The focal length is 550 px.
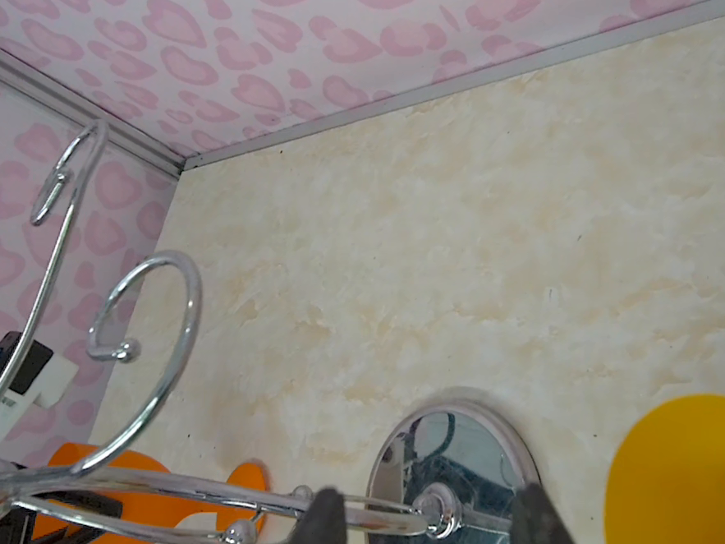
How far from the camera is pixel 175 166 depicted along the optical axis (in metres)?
0.955

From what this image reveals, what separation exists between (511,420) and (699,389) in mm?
134

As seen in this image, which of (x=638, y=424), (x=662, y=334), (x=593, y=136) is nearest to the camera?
(x=638, y=424)

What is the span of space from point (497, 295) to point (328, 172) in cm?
29.1

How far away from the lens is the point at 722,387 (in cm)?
33.2

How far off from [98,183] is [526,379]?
29.25 inches

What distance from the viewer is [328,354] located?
22.26 inches

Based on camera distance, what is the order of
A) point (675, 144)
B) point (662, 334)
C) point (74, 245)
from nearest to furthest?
point (662, 334)
point (675, 144)
point (74, 245)

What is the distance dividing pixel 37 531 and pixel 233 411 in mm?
226

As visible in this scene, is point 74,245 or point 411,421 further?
point 74,245

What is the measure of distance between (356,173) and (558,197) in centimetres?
25.4

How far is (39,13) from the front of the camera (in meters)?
0.683

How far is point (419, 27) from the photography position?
0.545m

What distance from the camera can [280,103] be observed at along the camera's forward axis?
0.737 meters

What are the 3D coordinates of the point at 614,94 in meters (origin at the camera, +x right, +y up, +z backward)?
(0.218, 0.142, -0.439)

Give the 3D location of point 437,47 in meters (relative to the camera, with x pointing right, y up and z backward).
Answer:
(0.082, 0.227, -0.565)

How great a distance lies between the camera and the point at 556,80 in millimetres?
485

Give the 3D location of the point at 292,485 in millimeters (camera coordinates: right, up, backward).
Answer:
(-60, -180, -543)

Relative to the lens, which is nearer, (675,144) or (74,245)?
(675,144)

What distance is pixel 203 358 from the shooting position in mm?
703

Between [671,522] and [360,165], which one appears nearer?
[671,522]

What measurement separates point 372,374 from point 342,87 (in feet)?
1.107

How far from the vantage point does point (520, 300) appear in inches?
17.47
